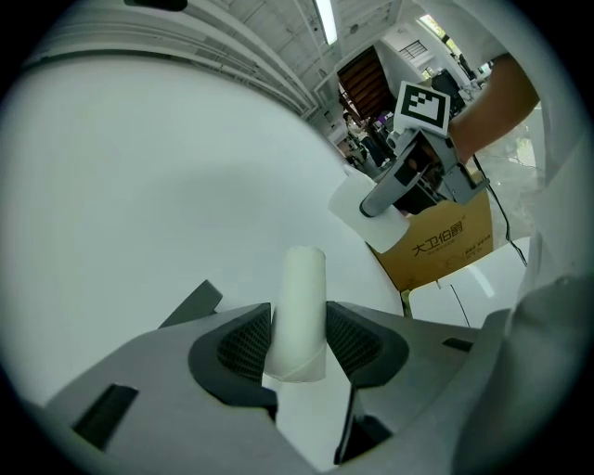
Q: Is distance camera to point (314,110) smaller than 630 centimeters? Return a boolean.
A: True
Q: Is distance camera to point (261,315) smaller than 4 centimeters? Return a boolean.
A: False
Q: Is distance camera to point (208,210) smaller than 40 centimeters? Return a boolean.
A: True
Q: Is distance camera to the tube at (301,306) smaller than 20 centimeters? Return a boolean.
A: True
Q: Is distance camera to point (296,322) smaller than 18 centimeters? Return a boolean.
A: True
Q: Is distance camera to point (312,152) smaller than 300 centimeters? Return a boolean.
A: True
